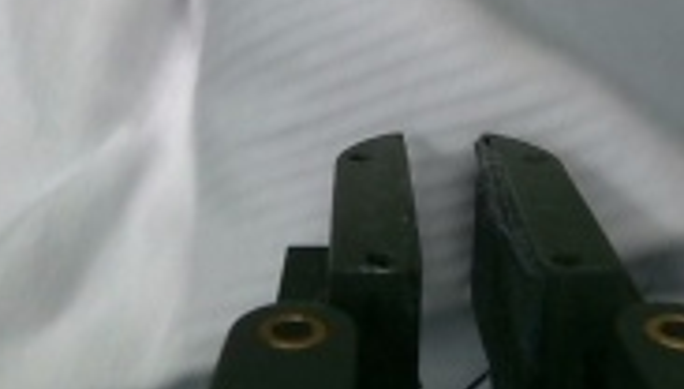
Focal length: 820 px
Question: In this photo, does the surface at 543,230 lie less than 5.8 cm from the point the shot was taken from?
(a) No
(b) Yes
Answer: a

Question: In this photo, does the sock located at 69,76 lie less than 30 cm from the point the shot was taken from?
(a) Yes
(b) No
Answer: a

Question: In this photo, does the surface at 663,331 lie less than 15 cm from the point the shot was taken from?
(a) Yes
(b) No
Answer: a

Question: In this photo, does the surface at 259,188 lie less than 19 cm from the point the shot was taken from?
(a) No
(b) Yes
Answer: b

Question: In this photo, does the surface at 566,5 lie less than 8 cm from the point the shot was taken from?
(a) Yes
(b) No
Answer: b

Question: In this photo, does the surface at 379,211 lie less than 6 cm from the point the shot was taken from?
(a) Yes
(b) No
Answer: b

